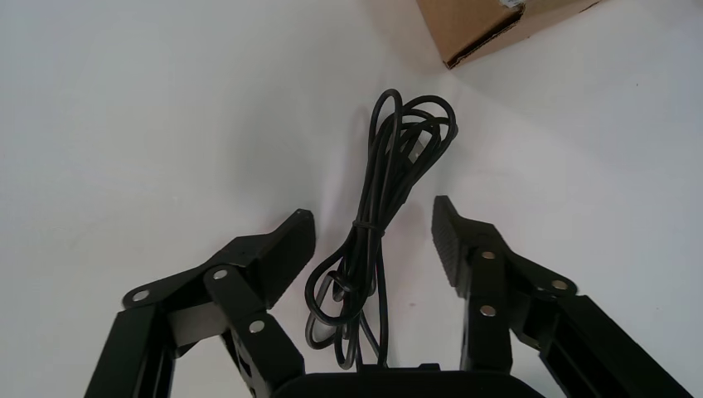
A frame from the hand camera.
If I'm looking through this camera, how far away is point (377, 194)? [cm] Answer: From the viewpoint of this photo, point (377, 194) is 15.0 cm away.
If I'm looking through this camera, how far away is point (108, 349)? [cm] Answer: From the viewpoint of this photo, point (108, 349) is 8.1 cm away.
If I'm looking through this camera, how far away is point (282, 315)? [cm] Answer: From the viewpoint of this photo, point (282, 315) is 15.5 cm away.
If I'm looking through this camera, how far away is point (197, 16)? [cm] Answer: From the viewpoint of this photo, point (197, 16) is 15.1 cm away.
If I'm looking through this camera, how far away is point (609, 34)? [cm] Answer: From the viewpoint of this photo, point (609, 34) is 22.6 cm away.
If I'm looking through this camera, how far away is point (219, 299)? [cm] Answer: From the viewpoint of this photo, point (219, 299) is 9.5 cm away.
